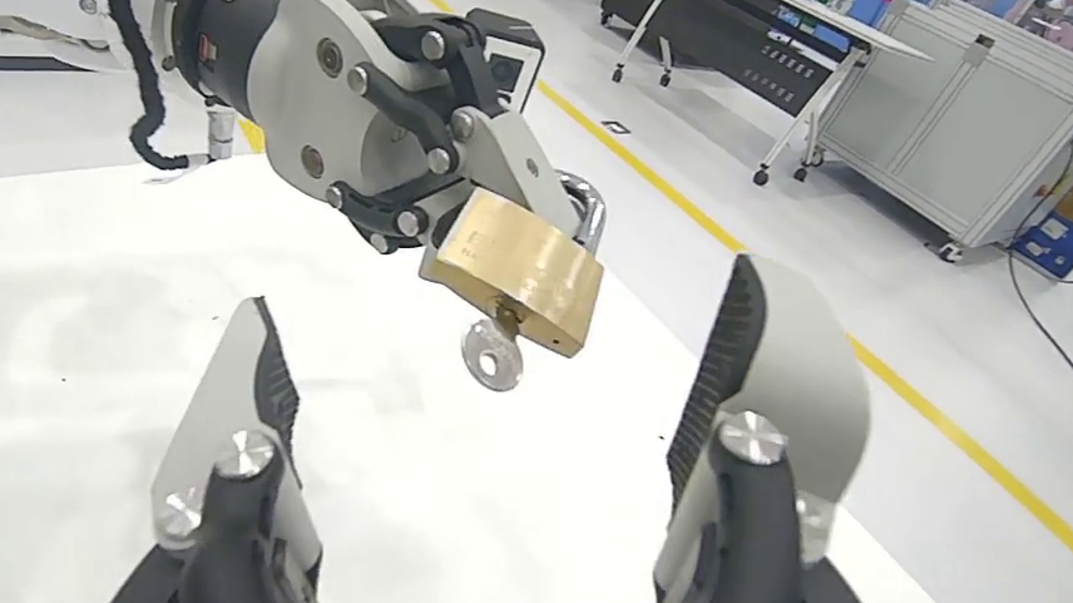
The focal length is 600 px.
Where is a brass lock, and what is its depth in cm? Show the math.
Position in the image: (518, 268)
Endpoints: (453, 227), (591, 322)
Size in pixels = √((591 - 453)² + (322 - 227)²) = 168 px
Real size ≈ 4.6 cm
Distance = focal length · real size / size in pixels = 600 · 4.6 / 168 = 16.4 cm
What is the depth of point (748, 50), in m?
3.07
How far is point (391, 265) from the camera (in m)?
0.50
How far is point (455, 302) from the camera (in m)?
0.48
